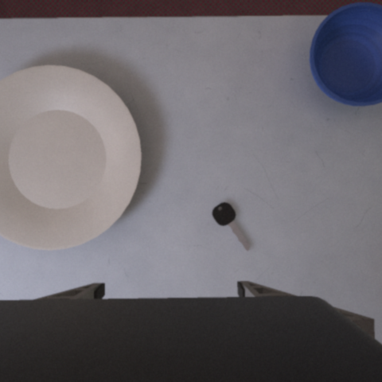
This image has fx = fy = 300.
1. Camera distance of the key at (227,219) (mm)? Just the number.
289
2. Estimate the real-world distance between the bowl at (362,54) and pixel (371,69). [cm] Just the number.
1.6
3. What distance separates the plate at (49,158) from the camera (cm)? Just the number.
29.4
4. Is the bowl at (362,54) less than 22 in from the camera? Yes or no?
yes
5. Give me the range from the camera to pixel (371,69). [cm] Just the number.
28.5
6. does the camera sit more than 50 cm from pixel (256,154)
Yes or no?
no
